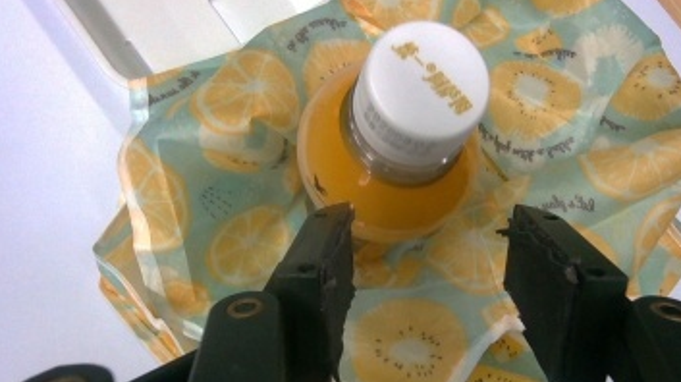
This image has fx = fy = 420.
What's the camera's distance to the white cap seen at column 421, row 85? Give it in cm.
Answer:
9.1 cm
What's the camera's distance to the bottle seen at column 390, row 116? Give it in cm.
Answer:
8.9 cm
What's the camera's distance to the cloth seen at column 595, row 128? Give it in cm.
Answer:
20.3 cm
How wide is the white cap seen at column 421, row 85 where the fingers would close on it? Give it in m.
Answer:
0.027 m
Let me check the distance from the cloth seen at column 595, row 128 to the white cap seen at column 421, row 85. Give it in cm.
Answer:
14.6 cm
